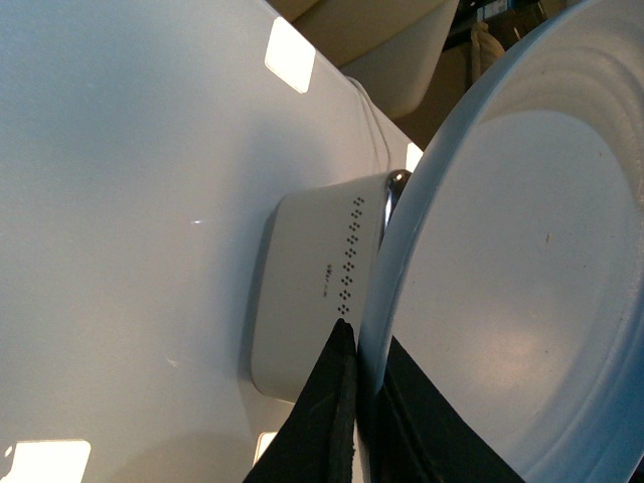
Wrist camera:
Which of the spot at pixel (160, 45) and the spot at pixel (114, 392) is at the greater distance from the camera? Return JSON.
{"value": "spot at pixel (160, 45)"}
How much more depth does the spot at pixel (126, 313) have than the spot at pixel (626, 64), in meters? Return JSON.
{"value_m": 0.233}
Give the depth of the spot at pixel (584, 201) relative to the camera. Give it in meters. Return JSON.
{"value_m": 0.156}
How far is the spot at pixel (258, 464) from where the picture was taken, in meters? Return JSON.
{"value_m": 0.059}
